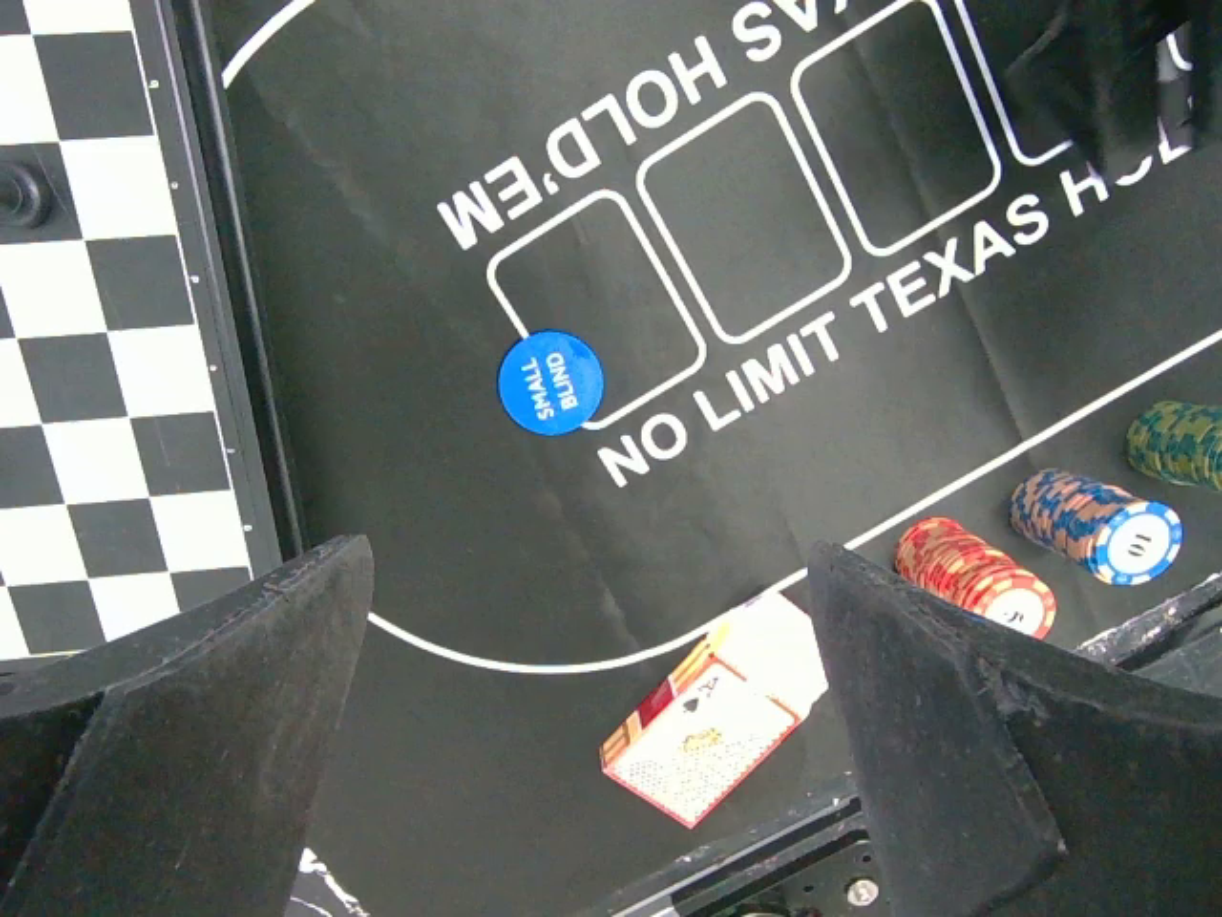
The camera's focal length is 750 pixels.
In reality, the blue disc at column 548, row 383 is 49 millimeters wide.
